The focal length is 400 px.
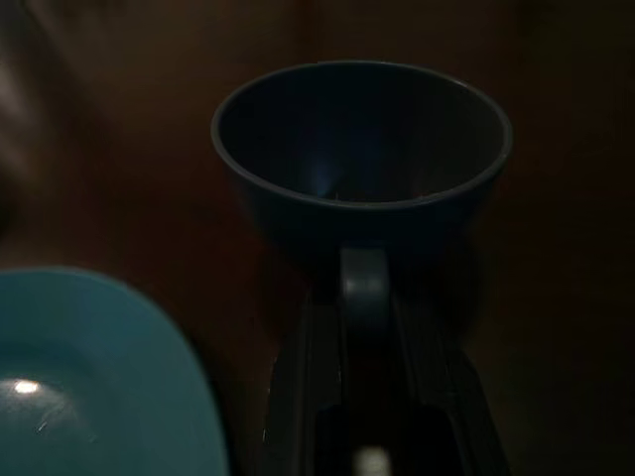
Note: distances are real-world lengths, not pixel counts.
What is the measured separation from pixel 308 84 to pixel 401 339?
0.113 m

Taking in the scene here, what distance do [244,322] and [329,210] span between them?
0.066 m

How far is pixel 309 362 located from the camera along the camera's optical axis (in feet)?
0.236

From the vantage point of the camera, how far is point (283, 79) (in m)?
0.152

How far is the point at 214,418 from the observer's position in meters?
0.102

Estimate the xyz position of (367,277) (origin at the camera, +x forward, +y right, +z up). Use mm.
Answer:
(90, 11, -11)

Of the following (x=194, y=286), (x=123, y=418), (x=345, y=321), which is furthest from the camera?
(x=194, y=286)

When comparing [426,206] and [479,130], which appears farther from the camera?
[479,130]

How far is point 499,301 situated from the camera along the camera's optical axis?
0.463ft

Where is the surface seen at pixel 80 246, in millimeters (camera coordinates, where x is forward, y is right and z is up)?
(176, -105, -7)

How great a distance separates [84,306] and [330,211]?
3.58 inches

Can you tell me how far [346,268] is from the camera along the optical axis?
0.092 metres

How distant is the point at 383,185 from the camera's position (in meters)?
0.171

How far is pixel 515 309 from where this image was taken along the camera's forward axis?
13.8 cm

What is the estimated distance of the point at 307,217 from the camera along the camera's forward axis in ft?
0.322

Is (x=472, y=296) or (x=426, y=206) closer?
(x=426, y=206)

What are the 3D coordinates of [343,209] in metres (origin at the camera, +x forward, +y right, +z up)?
(0.093, 0.006, 0.005)

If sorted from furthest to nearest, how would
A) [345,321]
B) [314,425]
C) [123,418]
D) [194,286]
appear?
1. [194,286]
2. [123,418]
3. [345,321]
4. [314,425]

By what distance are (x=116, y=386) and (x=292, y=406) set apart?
83mm

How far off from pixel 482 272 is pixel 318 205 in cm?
8.7

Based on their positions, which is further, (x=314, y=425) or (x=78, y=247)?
(x=78, y=247)

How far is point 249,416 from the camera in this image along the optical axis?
11.9 cm

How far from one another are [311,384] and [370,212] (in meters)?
0.041
